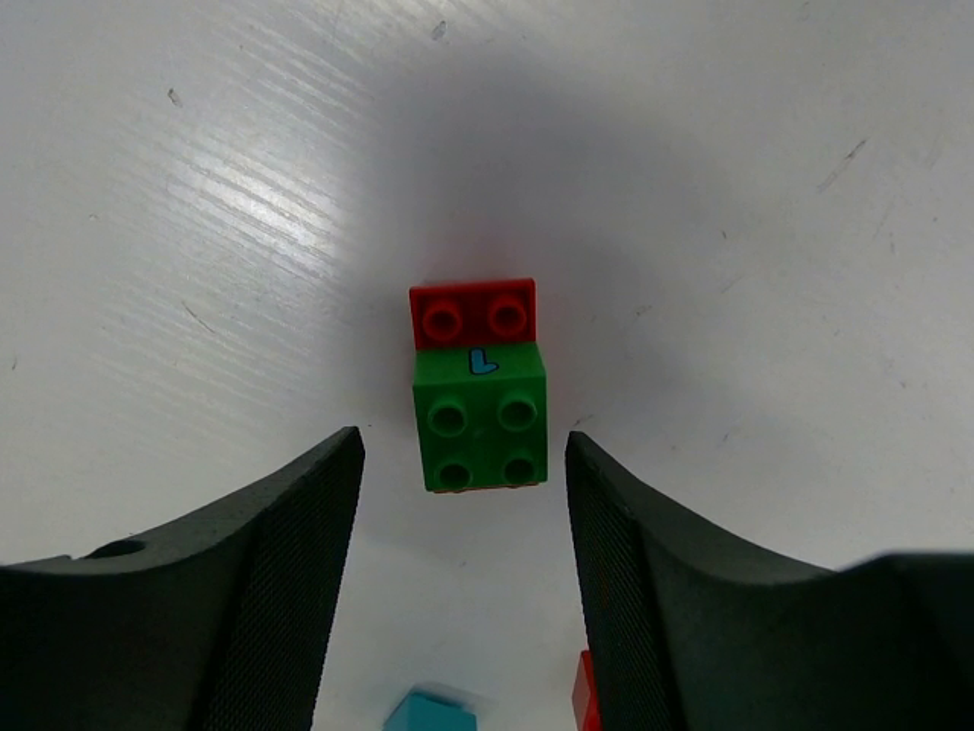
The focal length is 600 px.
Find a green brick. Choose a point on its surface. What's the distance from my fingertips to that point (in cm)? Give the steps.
Where the fingertips would meet: pixel (461, 440), depth ≈ 14.9 cm
Green brick: pixel (480, 414), depth ≈ 14.0 cm
Forward = object depth - fingertip depth = 14.0 - 14.9 = -0.9 cm
Right of the fingertips ≈ 0.5 cm
Down from the fingertips ≈ -0.7 cm
Distance = sqrt(forward^2 + right^2 + down^2) = sqrt((-0.9)^2 + 0.5^2 + (-0.7)^2) = 1.2 cm
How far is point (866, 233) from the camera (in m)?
0.164
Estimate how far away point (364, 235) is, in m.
0.157
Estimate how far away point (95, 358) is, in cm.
16.8
